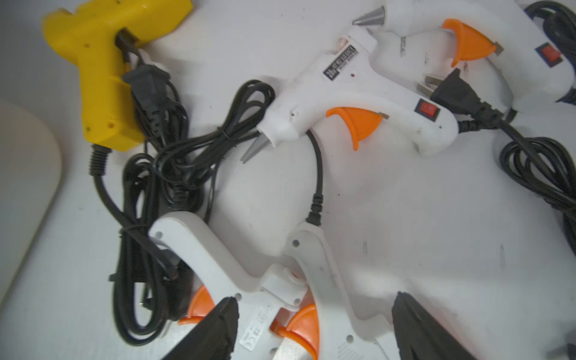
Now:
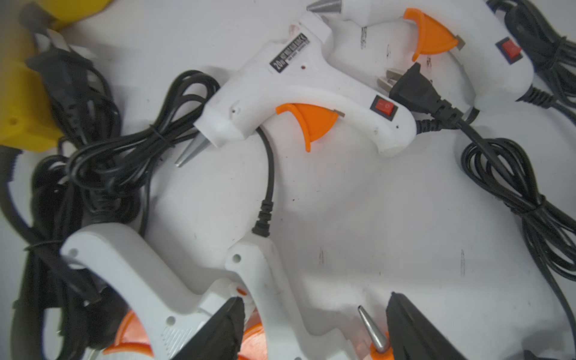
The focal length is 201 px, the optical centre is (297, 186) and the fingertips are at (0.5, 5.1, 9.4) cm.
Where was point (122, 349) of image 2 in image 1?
[193, 321]
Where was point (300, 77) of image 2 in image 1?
[350, 84]
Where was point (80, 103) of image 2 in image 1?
[161, 110]
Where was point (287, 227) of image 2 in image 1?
[334, 219]
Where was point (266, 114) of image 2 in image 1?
[317, 117]
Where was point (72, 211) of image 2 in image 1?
[153, 201]
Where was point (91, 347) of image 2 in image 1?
[169, 318]
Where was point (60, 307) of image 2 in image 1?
[144, 282]
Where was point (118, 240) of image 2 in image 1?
[193, 226]
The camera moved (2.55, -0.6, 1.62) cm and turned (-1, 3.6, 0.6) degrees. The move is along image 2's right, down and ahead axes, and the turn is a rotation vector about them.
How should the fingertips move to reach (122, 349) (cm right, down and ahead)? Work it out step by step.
In image 1: (193, 321)
Lens distortion: small
With the camera's turn undone = (193, 321) rotated by (1, -3.6, -0.6) degrees = (179, 322)
Disparity in x = 179 - 122 = 57 px
Pixels from centre = 179 - 297 = -118 px
Depth = (focal length × move right - pixels from centre × move ahead) / disparity = (201 × 2.55 - (-118) × 1.62) / 57 = (512.55 - (-191.16)) / 57 = 703.71 / 57 = 12.3 cm
Right of the camera ≈ -10.8 cm
Down from the camera ≈ 9.3 cm
From the fingertips = (right, down, depth) - fingertips = (-10.8, 9.3, 12.3) - (0.5, 5.1, 9.4) = (-11.3, 4.2, 2.9) cm
Would closing now pinch that exact spot? no
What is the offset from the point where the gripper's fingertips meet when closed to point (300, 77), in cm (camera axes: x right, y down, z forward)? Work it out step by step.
In image 1: (350, 84)
Lens distortion: small
With the camera's turn undone = (350, 84) rotated by (1, -3.6, -0.6) degrees = (336, 81)
Disparity in x = 336 - 300 = 36 px
Pixels from centre = 336 - 297 = 39 px
Depth = (focal length × move right - pixels from centre × move ahead) / disparity = (201 × 2.55 - 39 × 1.62) / 36 = (512.55 - 63.18) / 36 = 449.37 / 36 = 12.5 cm
Right of the camera ≈ 0.2 cm
Down from the camera ≈ -6.3 cm
From the fingertips = (right, down, depth) - fingertips = (0.2, -6.3, 12.5) - (0.5, 5.1, 9.4) = (-0.3, -11.4, 3.1) cm
Would closing now pinch that exact spot? no
